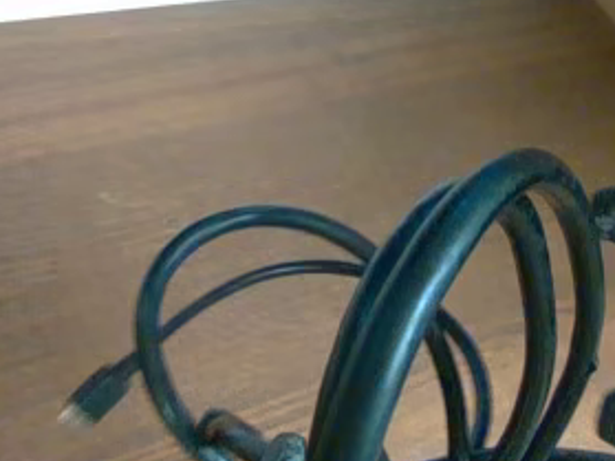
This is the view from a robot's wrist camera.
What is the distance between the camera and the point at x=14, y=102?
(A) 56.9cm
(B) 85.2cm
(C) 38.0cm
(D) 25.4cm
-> A
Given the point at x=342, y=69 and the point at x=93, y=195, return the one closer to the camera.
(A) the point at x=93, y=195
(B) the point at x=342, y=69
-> A
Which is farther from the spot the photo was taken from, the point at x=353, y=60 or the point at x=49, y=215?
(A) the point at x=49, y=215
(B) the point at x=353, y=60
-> B
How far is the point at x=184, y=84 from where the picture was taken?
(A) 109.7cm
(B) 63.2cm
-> B
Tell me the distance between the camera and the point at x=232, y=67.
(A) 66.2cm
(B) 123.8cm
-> A
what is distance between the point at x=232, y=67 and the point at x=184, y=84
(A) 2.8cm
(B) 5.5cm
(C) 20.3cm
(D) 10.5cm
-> B
